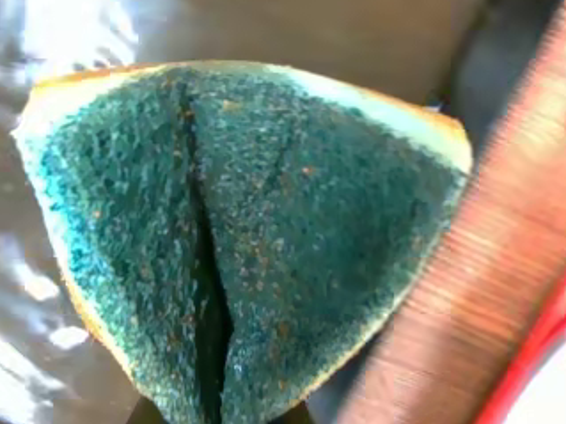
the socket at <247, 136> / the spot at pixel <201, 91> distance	Socket not found.
